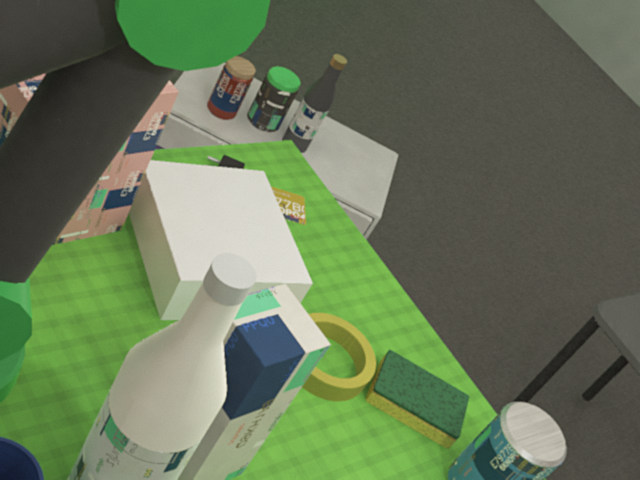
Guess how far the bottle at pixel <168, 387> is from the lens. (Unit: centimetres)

62.2

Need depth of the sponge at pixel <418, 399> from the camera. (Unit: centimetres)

98.7

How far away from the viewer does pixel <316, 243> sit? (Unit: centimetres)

113.9

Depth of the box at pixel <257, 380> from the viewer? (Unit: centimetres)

70.1

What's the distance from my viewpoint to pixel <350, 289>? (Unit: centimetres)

110.5

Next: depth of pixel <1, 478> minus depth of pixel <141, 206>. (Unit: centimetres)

-30.3

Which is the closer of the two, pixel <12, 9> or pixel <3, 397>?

pixel <12, 9>

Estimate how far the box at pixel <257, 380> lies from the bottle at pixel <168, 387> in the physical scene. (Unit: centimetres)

9.6

